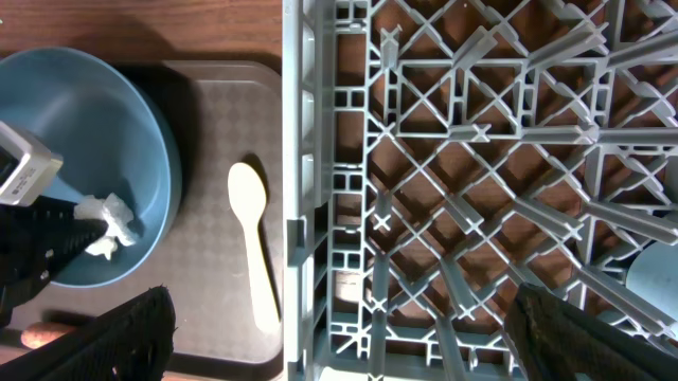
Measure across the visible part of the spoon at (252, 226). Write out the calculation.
True size ≈ 15.9 cm
Edge pixels: (240, 163), (274, 329)
Size in the image = √((274 - 240)² + (329 - 163)²) = 169 px
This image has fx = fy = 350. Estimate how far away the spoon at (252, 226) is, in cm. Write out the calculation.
Distance from the camera = focal length × true size / size in the image = 350 × 15.9 / 169 = 32.9 cm
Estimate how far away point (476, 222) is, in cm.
23.3
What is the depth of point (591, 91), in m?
0.24
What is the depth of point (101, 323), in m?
0.07
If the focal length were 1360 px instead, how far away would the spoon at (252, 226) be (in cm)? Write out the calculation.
Distance from the camera = focal length × true size / size in the image = 1360 × 15.9 / 169 = 128.0 cm
